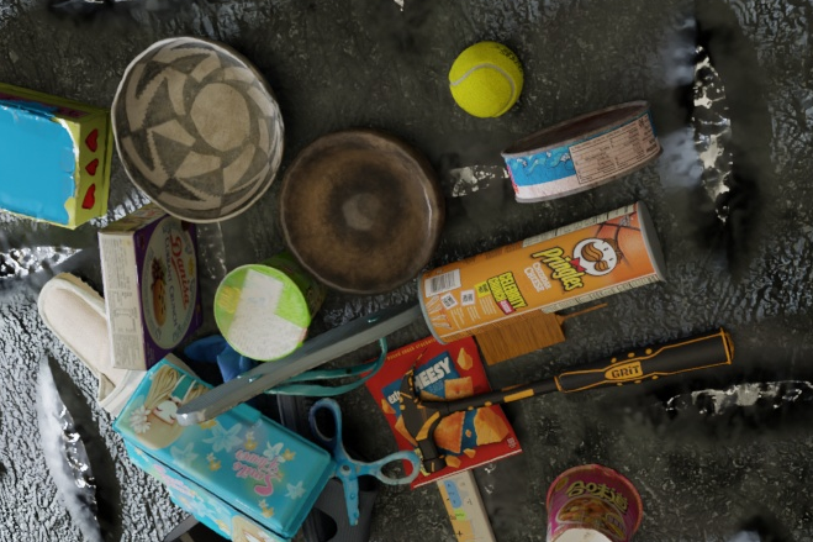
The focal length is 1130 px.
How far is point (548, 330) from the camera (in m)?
1.100
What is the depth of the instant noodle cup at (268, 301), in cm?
113.9
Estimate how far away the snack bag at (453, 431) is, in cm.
116.4
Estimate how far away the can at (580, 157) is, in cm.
98.0
